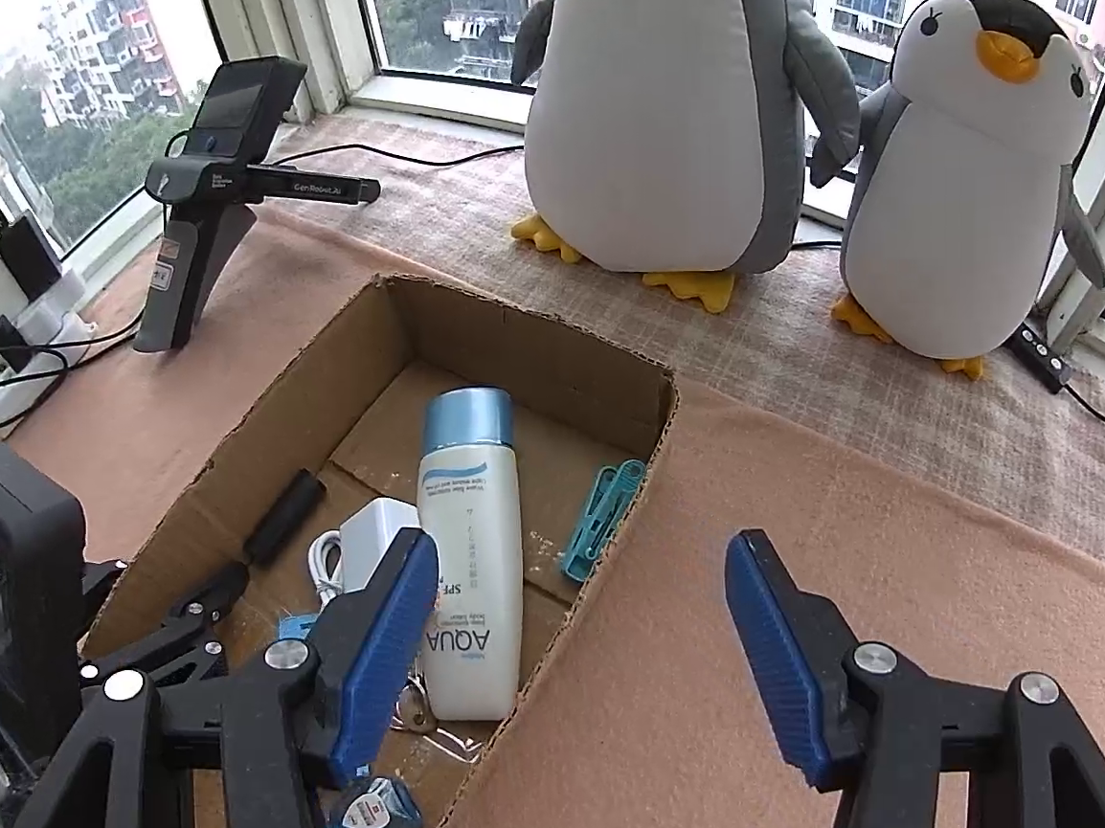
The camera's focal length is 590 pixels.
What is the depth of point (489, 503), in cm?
23.9
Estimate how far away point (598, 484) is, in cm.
26.6
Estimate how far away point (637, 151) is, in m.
0.298
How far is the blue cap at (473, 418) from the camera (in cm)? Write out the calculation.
Physical size ~ 4.1 cm
Edge pixels: (425, 424), (512, 414)
Size in pixels = sqrt((512 - 425)**2 + (424 - 414)**2) = 88 px
Distance = focal length * physical size / size in pixels = 590 * 4.1 / 88 = 27.5 cm
